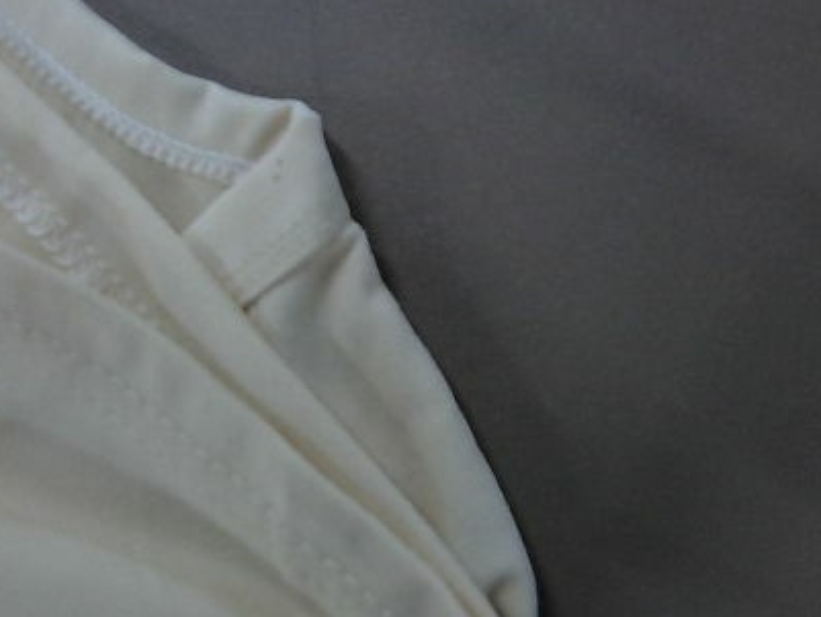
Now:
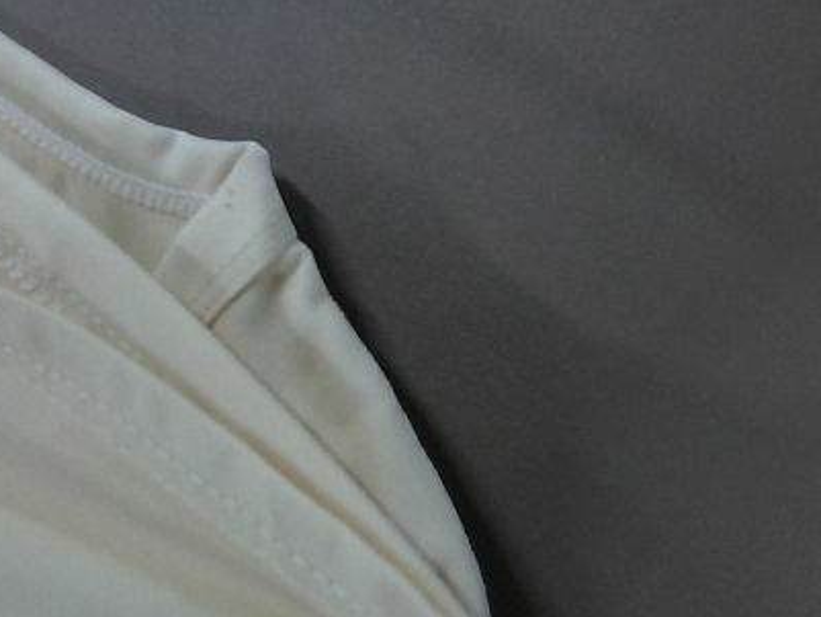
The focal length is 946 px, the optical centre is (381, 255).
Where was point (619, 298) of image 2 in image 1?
[799, 157]
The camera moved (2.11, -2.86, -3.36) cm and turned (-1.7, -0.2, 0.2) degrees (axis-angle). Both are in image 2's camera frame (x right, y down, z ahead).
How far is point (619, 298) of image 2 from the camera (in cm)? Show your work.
Match in image 1: (799, 157)
Lens distortion: small
With the camera's turn undone = (799, 157) rotated by (1.7, 0.2, -0.2) degrees = (804, 127)
Parallax in x = 804 - 619 = 185 px
Pixels from centre = 804 - 381 = 423 px
Depth = (focal length × move right - pixels from centre × move ahead) / parallax = (946 × 2.11 - 423 × (-3.36)) / 185 = (1996.06 - (-1421.28)) / 185 = 3417.34 / 185 = 18.5 cm
